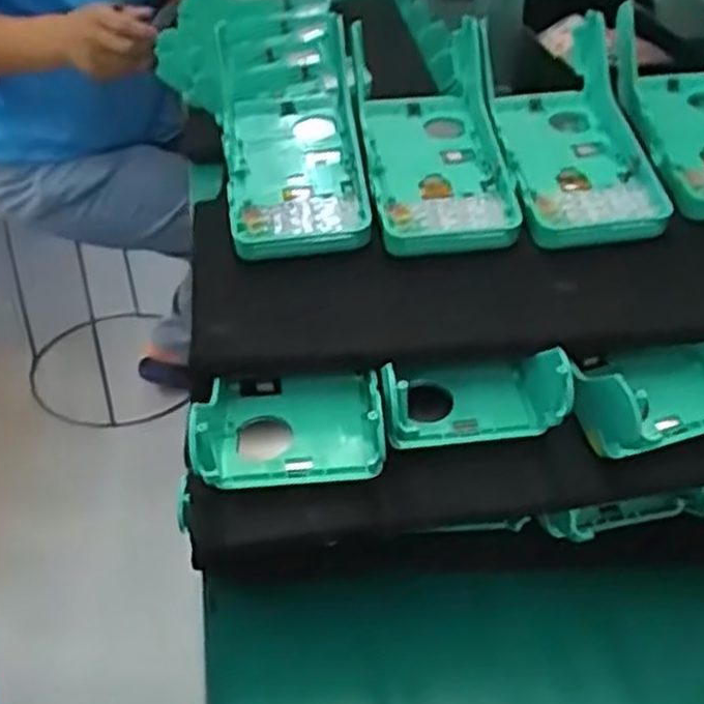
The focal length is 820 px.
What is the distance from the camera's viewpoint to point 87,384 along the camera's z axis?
1.778 m

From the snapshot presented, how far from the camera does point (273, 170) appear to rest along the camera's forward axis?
0.499m

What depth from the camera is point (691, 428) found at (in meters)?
0.374

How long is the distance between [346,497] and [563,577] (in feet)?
0.483

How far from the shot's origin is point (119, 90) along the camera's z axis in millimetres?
1105

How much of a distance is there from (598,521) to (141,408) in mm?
1415

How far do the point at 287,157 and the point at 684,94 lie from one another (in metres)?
0.269

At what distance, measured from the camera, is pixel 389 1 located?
3.542 ft

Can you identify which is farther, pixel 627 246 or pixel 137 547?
pixel 137 547

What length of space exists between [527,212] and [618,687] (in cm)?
25.9

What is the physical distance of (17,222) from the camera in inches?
51.94

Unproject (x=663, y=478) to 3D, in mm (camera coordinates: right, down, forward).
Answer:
(143, 58, 371)

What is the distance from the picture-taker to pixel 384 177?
0.483 metres

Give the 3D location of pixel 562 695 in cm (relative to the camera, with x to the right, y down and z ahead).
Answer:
(11.4, 18.5, 43.8)

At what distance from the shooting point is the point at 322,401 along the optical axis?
0.406m

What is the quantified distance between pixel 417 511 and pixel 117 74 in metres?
0.886

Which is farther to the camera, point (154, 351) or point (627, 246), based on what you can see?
point (154, 351)

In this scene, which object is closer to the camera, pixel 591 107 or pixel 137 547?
pixel 591 107

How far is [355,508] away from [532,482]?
8.3 cm

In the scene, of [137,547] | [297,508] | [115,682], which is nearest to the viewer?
[297,508]

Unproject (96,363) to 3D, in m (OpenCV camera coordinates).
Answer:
(-0.541, 0.025, 1.787)

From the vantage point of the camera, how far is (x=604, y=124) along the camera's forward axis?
20.30 inches

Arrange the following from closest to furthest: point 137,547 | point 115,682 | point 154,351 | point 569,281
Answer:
1. point 569,281
2. point 115,682
3. point 137,547
4. point 154,351
